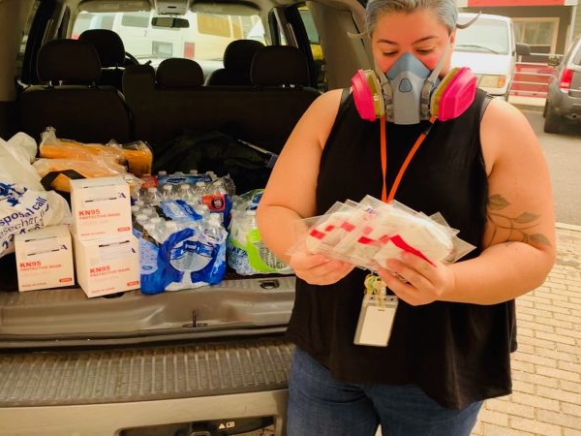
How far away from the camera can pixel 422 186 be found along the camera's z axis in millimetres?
1358

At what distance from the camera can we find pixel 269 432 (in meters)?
2.00

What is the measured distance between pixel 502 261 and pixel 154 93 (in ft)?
8.51

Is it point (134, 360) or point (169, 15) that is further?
point (169, 15)

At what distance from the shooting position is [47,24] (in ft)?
14.7

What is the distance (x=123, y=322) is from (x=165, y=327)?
0.51 feet

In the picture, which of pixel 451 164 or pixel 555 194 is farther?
pixel 555 194

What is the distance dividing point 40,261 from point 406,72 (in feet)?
5.14

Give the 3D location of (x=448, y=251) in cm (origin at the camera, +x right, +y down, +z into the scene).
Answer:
(31, 7, 120)

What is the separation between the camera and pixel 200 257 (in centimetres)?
234

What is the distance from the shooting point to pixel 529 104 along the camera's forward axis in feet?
47.2

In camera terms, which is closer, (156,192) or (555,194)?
(156,192)

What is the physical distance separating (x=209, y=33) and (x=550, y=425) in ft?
18.4

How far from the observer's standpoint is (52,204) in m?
2.52

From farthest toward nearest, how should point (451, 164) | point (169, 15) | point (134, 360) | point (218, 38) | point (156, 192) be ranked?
point (218, 38) > point (169, 15) > point (156, 192) > point (134, 360) > point (451, 164)

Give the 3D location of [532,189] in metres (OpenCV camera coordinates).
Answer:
(0.52, -0.06, 1.34)

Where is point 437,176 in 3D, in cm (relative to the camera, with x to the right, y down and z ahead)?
(32, -9, 135)

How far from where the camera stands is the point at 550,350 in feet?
11.7

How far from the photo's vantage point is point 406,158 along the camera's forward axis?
1.38 meters

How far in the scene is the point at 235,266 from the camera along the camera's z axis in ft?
8.40

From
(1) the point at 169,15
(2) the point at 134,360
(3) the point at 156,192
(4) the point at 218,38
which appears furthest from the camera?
(4) the point at 218,38

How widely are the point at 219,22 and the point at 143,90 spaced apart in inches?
141

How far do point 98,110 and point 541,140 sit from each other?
8.90 m
